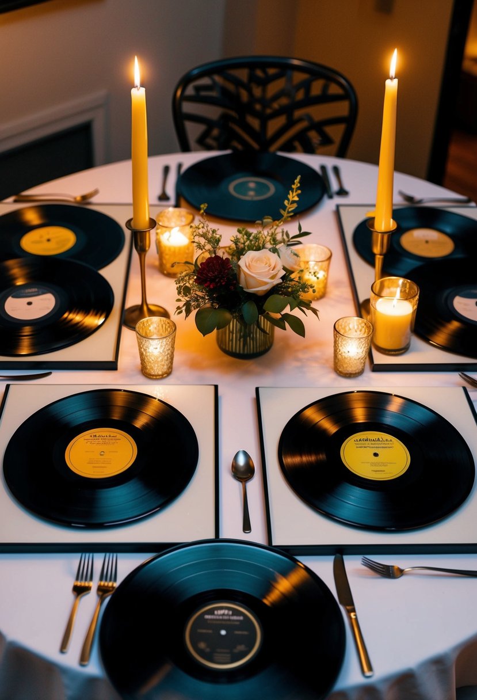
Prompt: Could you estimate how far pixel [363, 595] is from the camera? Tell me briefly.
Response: Approximately 1.54m.

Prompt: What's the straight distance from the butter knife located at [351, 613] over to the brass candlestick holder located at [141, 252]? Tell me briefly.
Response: Just about 0.69m.

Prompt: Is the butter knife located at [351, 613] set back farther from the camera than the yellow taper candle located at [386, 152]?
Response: No.

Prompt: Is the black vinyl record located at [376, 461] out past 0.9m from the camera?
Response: Yes.

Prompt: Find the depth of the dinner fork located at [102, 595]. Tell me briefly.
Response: 1.52m.

